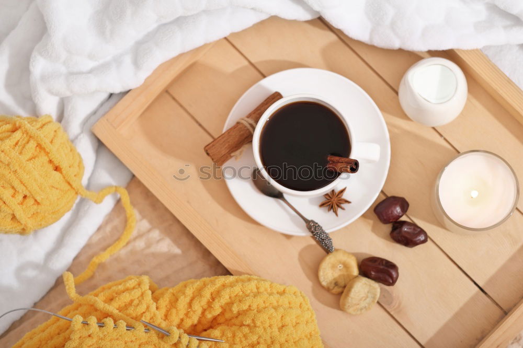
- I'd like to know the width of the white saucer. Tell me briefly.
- The physical width of the white saucer comes out to 15.1 centimetres.
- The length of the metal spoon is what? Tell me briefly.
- The longest measurement of the metal spoon is around 9.8 centimetres.
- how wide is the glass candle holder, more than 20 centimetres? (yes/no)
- no
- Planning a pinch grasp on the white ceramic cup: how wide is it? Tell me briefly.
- The width across the white ceramic cup works out to 8.3 centimetres.
